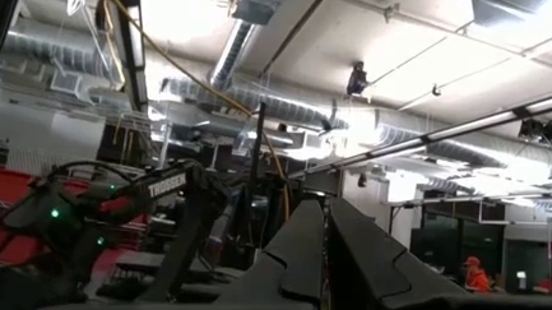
the spot at pixel column 270, row 31 camera distance ... 397 cm
the spot at pixel column 479, row 218 depth ... 505 cm
measured depth of the spot at pixel column 131, row 140 ... 512 cm
